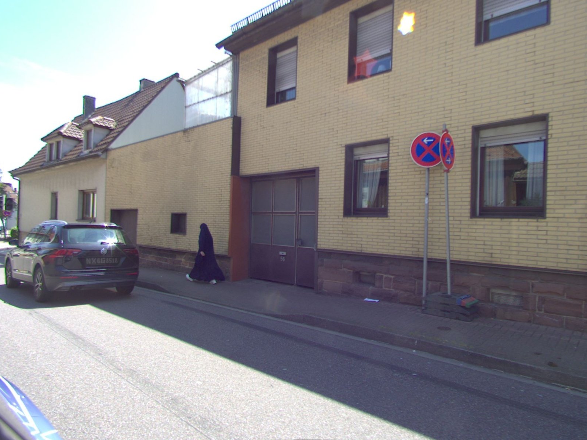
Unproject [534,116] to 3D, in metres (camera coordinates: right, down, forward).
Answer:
(3.53, -1.48, 5.20)

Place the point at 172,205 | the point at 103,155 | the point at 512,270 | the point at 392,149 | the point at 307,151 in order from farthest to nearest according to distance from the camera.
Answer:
the point at 103,155, the point at 172,205, the point at 307,151, the point at 392,149, the point at 512,270

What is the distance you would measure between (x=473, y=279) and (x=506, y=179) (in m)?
1.74

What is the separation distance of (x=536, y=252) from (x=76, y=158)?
18.6m

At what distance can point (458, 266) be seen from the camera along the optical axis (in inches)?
231

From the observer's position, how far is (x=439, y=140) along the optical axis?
19.7 feet

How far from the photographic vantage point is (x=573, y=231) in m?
4.81

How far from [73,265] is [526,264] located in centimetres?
742

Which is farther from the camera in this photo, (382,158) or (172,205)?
(172,205)

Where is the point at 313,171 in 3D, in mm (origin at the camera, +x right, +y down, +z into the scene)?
(472, -1085, 8480)

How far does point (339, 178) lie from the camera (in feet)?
25.0

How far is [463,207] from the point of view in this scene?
19.2 feet

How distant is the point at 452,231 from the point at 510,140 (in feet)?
5.40

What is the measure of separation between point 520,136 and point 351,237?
339cm

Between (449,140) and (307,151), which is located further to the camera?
(307,151)

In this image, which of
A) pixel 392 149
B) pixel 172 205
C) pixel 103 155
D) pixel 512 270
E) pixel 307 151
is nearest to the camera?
pixel 512 270

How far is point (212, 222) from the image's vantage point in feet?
34.1

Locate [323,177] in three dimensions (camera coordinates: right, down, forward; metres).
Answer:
(0.65, -0.90, 7.94)

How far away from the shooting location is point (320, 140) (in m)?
8.02

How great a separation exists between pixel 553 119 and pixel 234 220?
729 centimetres

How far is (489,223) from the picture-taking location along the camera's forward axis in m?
5.55

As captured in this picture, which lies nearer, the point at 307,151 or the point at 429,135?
the point at 429,135

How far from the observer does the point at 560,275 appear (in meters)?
4.92
